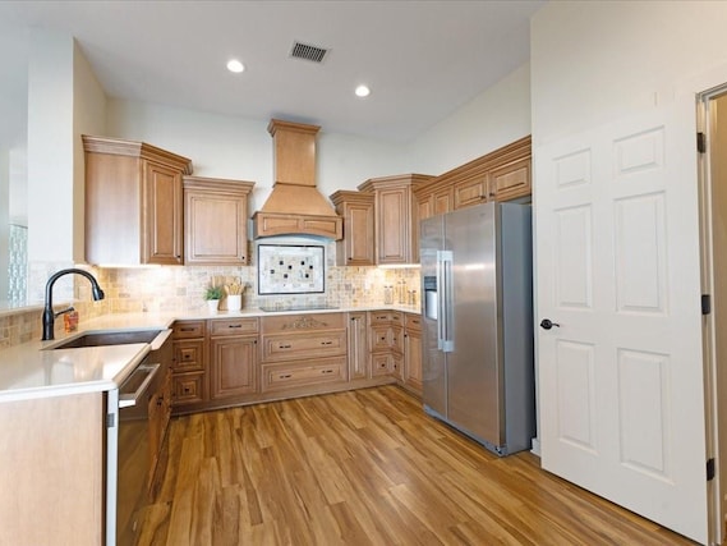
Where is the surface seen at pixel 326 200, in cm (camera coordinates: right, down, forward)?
(-46, -89, 425)

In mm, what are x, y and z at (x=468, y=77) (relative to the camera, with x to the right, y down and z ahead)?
(966, -1814, 3284)

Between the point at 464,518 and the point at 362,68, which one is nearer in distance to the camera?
the point at 464,518

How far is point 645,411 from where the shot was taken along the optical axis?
5.93ft

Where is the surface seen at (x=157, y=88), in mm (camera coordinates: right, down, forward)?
(-1975, -1765, 3320)

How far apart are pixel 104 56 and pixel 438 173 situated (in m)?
3.41

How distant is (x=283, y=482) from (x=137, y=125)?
364 centimetres

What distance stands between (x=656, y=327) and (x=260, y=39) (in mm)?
3171

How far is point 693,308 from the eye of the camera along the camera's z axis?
166cm

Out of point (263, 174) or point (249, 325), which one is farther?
point (263, 174)

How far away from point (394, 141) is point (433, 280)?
254 cm

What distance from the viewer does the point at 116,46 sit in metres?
2.70

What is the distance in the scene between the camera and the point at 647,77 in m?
1.86

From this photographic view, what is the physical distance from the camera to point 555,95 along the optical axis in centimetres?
231

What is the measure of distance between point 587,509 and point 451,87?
3.47m

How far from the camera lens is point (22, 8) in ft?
7.59

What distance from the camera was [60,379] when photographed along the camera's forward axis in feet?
3.96

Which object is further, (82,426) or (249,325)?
(249,325)

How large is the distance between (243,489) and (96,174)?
8.73ft

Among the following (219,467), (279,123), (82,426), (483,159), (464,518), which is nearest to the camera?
(82,426)

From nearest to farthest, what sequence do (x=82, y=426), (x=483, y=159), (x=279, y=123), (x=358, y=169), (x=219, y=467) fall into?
(x=82, y=426) < (x=219, y=467) < (x=483, y=159) < (x=279, y=123) < (x=358, y=169)

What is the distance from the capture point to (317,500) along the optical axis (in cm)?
197

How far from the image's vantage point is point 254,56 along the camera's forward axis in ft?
9.45
